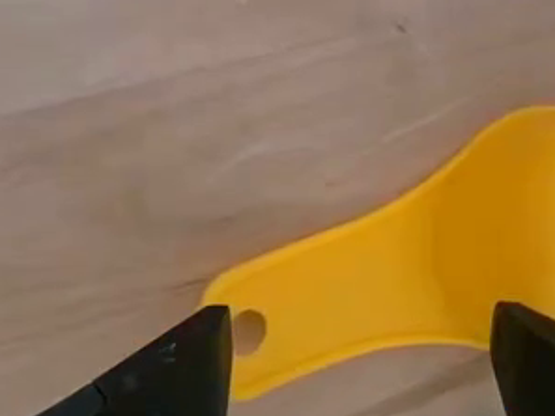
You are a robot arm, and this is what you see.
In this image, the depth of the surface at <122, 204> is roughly 14.1 cm.
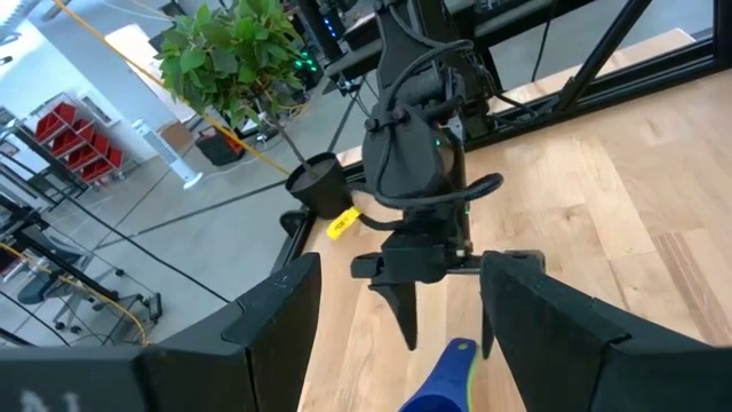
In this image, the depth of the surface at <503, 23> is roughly 91.4 cm.
